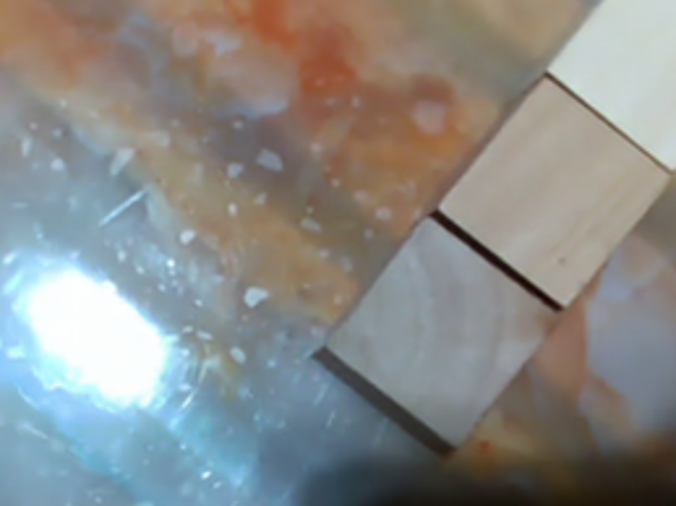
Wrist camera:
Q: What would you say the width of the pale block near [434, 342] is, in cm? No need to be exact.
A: about 3 centimetres
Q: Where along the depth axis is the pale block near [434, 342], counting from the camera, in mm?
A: about 207 millimetres
